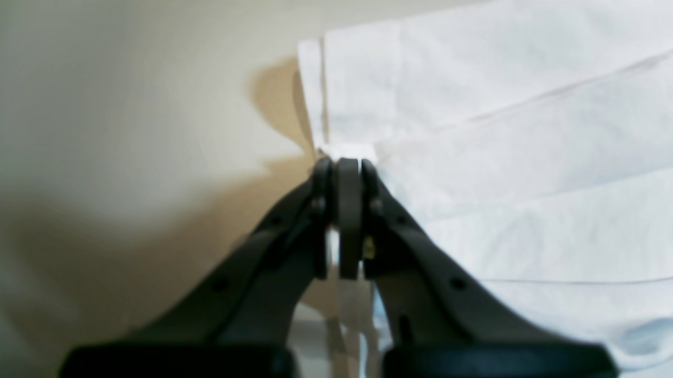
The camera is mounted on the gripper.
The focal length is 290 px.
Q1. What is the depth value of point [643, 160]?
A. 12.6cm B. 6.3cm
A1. A

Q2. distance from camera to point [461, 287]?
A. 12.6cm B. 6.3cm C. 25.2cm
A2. B

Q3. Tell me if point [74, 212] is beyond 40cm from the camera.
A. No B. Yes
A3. A

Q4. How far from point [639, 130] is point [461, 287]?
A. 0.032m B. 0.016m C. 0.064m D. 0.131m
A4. D

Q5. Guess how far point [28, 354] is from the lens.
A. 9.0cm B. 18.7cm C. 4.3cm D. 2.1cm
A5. B

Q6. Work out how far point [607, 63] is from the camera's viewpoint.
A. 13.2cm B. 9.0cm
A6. A

